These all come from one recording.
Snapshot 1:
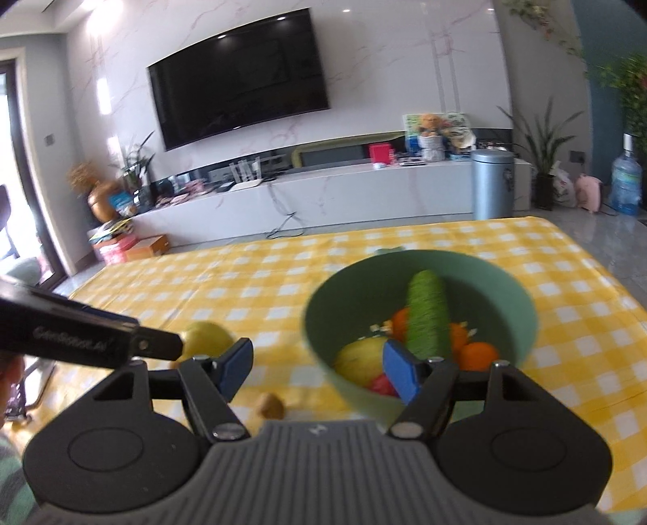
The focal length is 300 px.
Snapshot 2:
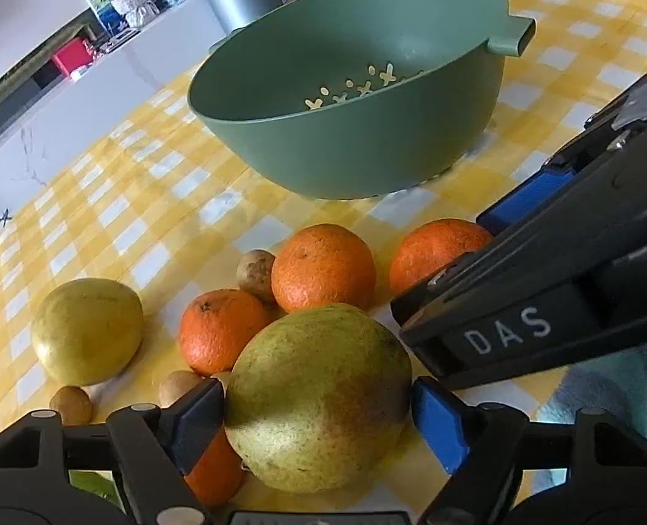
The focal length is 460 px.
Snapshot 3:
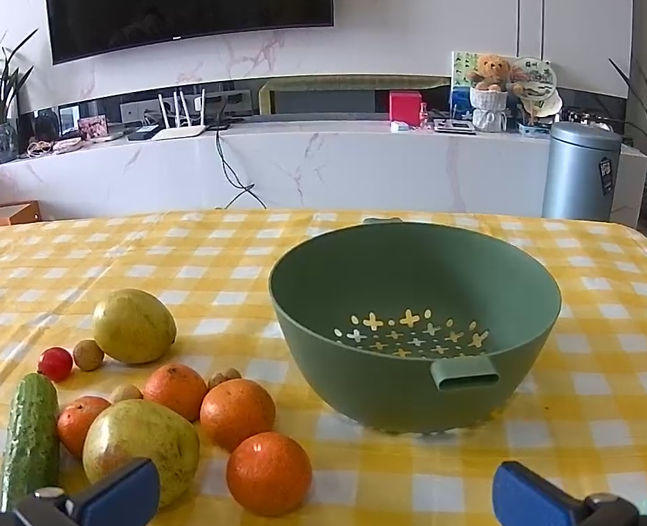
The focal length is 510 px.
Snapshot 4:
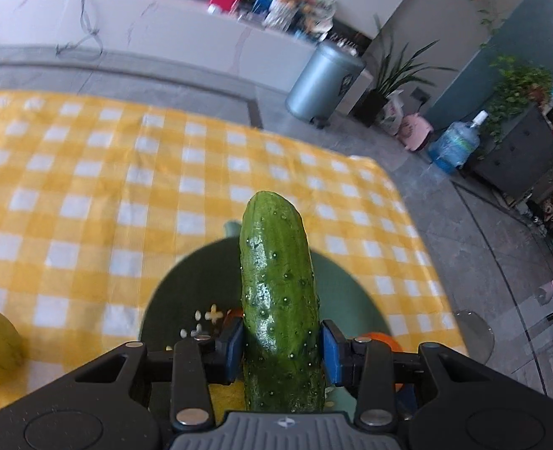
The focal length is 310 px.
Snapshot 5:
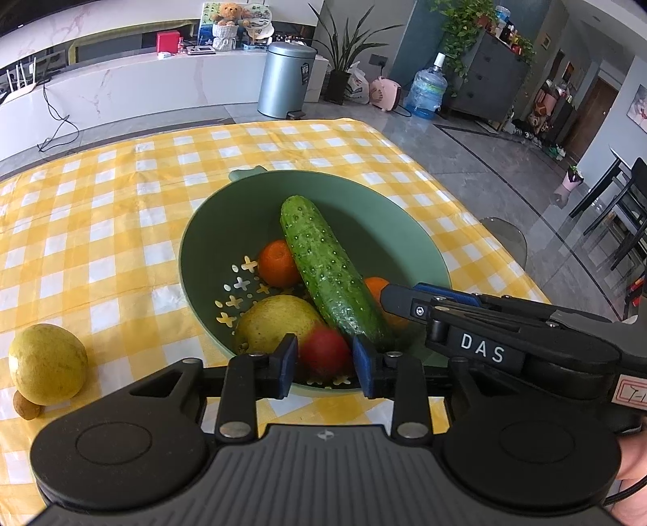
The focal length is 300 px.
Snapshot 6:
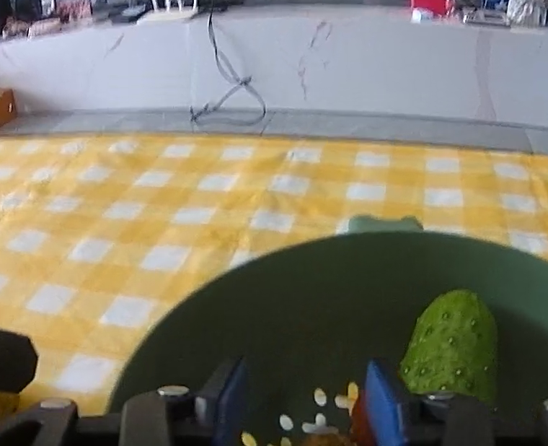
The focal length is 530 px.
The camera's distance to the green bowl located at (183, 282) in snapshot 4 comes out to 0.7 feet.
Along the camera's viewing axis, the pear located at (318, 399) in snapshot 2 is 0.4 feet out.
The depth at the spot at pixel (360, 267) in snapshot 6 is 0.8 feet.
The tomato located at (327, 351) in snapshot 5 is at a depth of 0.5 feet.
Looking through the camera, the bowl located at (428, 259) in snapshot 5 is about 0.8 feet away.
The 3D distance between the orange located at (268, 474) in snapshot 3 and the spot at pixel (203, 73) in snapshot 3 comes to 6.7 feet.
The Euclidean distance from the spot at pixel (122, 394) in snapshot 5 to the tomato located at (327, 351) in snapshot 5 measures 0.4 feet.
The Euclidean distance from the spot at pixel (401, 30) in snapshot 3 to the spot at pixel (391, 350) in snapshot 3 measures 5.8 feet.
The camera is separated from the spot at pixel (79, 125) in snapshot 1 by 6.2 feet.
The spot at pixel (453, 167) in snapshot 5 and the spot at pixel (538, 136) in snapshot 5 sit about 11.6 feet from each other.
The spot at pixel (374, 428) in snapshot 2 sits 0.4 feet from the camera.
